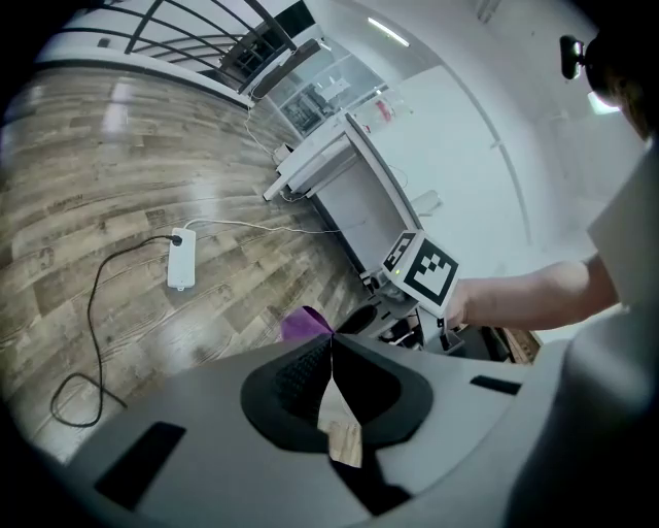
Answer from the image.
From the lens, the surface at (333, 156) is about 117 cm away.
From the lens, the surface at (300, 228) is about 121 cm away.
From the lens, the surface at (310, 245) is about 122 cm away.
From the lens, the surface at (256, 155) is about 118 cm away.
